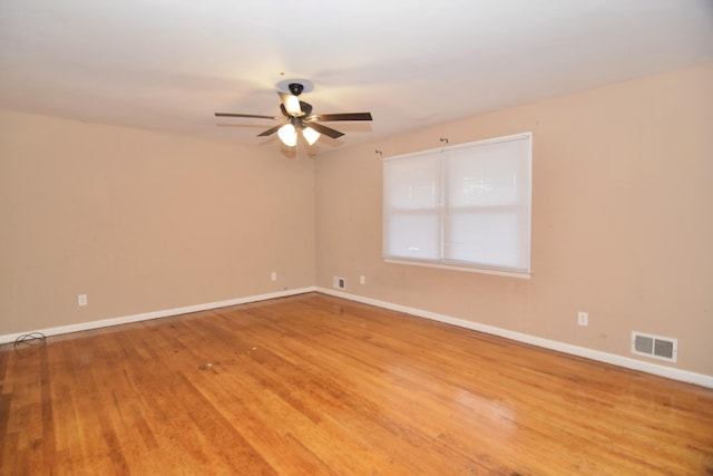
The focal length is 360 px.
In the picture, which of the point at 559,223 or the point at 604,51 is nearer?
the point at 604,51

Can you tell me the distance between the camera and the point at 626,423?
2205 millimetres

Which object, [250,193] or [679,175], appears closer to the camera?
[679,175]

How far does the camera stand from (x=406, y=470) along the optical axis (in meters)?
1.81

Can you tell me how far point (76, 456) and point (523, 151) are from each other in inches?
161

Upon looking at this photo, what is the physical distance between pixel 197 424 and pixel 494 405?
1.94 meters

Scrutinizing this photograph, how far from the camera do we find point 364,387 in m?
2.70

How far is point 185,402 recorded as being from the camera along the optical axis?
2.48 meters

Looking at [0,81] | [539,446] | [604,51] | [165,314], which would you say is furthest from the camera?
[165,314]

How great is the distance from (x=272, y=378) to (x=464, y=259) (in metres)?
2.41

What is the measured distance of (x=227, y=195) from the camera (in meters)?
5.22

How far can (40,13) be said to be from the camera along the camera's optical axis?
6.46ft

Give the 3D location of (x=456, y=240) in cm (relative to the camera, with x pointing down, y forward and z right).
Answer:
(3, 412, 115)

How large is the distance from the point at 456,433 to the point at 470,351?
1379 millimetres

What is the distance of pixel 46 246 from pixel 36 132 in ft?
4.07

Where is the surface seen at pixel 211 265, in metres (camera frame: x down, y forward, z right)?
(0.40, 5.10, -2.08)

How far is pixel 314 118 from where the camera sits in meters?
2.91

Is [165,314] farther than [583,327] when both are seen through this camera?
Yes

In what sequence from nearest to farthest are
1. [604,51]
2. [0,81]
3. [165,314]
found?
1. [604,51]
2. [0,81]
3. [165,314]

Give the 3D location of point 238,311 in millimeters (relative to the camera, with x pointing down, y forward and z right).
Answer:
(1023, 4953, -1634)

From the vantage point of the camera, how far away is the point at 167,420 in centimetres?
227

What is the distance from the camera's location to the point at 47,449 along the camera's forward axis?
1.99 metres

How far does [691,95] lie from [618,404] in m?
2.35
